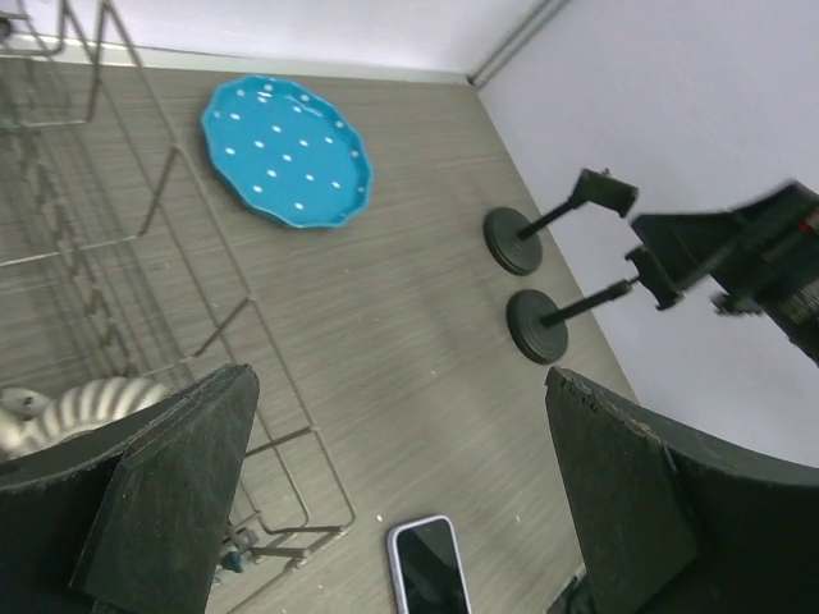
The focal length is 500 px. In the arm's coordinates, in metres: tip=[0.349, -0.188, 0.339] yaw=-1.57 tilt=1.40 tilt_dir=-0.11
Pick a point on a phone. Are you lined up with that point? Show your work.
Phone: pixel (425, 559)
Going straight down, the gripper lands at: (171, 498)
Gap right in the image ≈ 0.236 m
Gap up in the image ≈ -0.039 m
Image right, in the arm's axes = (cos(yaw), sin(yaw)) = (cos(-1.57), sin(-1.57)) = (0.001, -1.000)
Image up, in the arm's axes = (-sin(yaw), cos(yaw)) = (1.000, 0.001)
Move = gap right × image right + gap up × image up = 0.236 × (0.001, -1.000) + (-0.039) × (1.000, 0.001) = (-0.039, -0.236) m
Target = tip + move = (0.349, -0.188) + (-0.039, -0.236) = (0.310, -0.424) m
Length of the move = √((-0.039)² + (-0.236)²) = 0.239 m
Lined up (within 0.02 m)? 0.239 ≥ 0.02, so no
